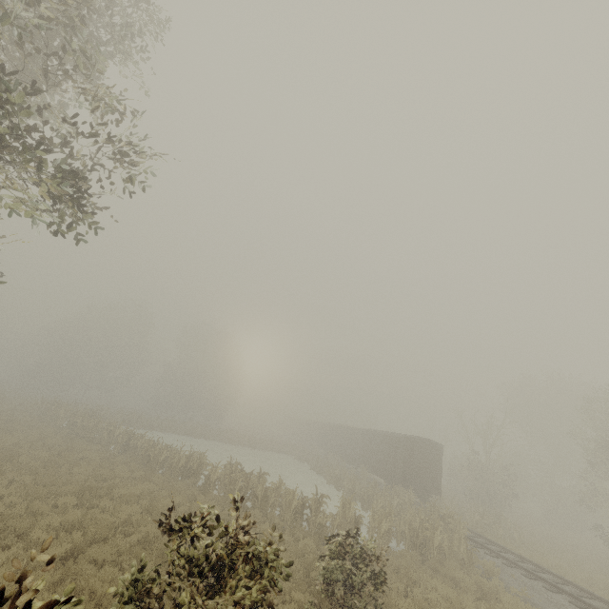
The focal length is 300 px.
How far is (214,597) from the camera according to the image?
4.76m

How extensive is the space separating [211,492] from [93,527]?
622 centimetres

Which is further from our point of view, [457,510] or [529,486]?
[529,486]

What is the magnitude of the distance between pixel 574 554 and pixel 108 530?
27.7 m

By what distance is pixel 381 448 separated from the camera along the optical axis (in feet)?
90.5

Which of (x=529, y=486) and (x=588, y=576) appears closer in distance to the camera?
(x=588, y=576)

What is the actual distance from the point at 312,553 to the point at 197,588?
8.27 metres

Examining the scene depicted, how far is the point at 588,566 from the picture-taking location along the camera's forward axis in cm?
1838

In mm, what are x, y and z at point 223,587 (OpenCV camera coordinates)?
(-1294, 4503, 4844)

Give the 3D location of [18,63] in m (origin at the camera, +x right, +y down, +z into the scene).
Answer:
(-7.67, -6.47, 8.16)

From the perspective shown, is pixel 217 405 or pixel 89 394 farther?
pixel 89 394

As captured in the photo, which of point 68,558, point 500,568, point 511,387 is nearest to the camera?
point 68,558

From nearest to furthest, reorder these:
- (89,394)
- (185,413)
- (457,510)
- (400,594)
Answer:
(400,594), (457,510), (185,413), (89,394)

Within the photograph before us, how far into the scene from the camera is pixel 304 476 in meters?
32.7
